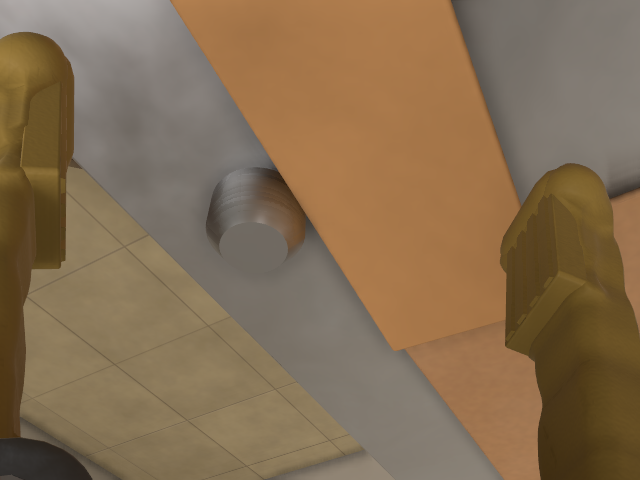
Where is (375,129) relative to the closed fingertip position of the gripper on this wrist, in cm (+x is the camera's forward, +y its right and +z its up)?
(5.5, 1.9, 1.6)

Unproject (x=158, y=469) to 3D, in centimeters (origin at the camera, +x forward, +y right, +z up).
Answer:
(190.5, -51.4, -73.1)

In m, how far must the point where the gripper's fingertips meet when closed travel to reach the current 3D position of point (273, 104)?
0.056

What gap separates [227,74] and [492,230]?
107mm

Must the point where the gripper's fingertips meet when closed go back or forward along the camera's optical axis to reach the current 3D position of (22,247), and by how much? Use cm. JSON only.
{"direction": "back", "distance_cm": 4.9}

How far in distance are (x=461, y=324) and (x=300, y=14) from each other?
142 mm

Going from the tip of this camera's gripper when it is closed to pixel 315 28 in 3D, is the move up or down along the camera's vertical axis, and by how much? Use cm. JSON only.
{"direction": "up", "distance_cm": 4.1}

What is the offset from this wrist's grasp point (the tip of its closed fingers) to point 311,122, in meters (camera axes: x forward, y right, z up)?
(0.054, -0.001, 0.018)

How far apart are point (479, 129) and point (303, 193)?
6.2 centimetres

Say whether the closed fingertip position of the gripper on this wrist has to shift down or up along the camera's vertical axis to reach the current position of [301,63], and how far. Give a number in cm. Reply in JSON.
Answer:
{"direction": "up", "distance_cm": 3.3}

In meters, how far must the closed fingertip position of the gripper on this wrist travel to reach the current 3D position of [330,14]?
0.054

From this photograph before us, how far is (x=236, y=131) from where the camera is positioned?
0.678 ft

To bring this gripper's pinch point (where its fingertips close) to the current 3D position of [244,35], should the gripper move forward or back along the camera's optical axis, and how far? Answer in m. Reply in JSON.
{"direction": "forward", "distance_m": 0.036}

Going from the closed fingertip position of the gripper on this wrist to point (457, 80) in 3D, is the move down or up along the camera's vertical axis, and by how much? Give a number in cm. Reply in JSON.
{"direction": "up", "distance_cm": 2.9}

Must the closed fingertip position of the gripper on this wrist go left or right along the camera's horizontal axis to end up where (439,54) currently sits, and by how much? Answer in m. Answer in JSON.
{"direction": "right", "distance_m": 0.036}

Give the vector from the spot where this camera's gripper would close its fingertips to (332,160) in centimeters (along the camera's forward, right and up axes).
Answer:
(6.2, 0.6, 0.8)

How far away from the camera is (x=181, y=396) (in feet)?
5.396

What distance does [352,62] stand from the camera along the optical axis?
175 mm

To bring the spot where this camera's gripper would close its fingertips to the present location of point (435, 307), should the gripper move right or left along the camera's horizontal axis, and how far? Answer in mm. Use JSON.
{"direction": "right", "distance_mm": 48}

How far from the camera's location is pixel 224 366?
1558 mm
